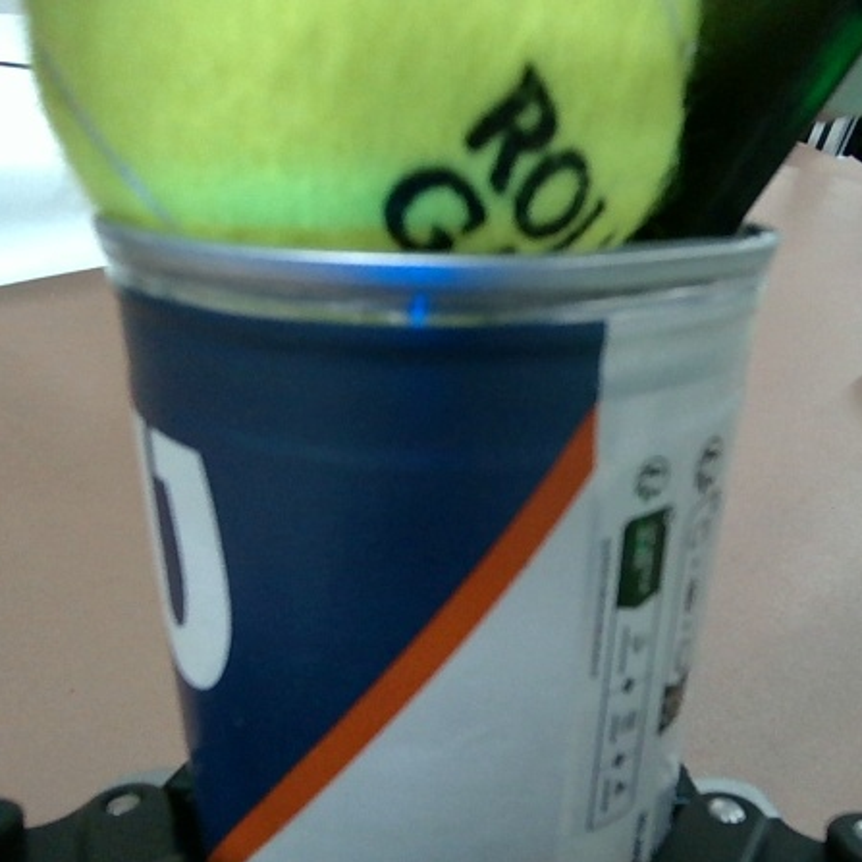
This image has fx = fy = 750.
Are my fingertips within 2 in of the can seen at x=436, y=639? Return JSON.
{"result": false}

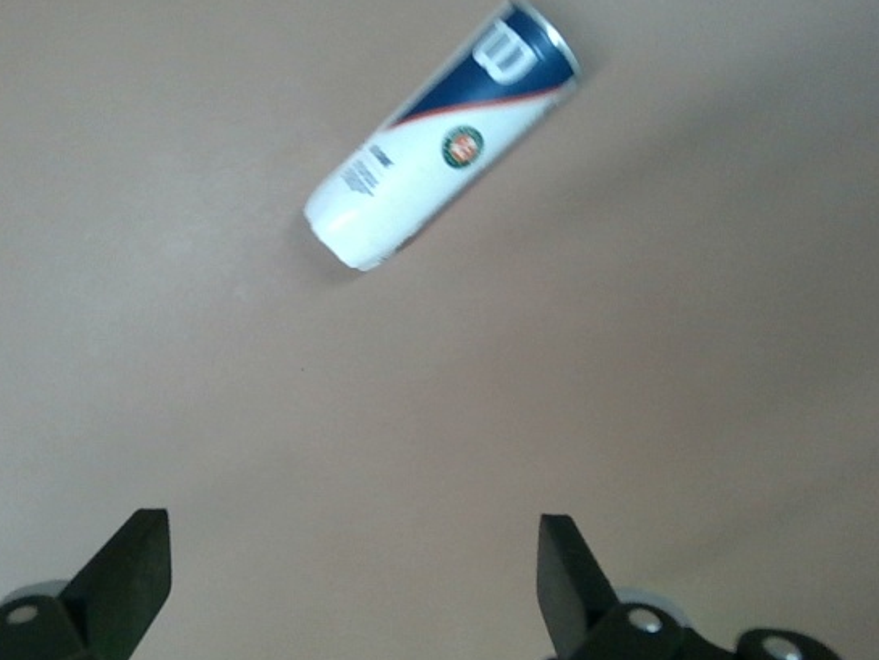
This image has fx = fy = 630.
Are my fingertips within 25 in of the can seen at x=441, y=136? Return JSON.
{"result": true}

